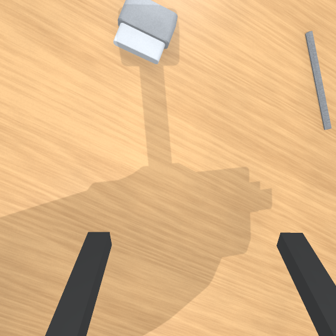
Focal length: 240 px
Question: sideways + vertical offset from gripper axis to the plug at pixel (x=145, y=28)
Use m. Count right and down as positive.
Answer: [-0.027, -0.089]

Question: sideways + vertical offset from gripper axis to the driver bit at pixel (x=318, y=80)
Use m. Positive means right and down.
Answer: [+0.091, -0.058]

Question: Looking down the gripper's axis, how far ahead of the tips is the driver bit at pixel (x=318, y=80)? Use m.
Answer: 0.093

Question: How far in the gripper's pointing direction does the plug at pixel (x=145, y=28) lie beyond the fingertips? Use m.
Answer: 0.074

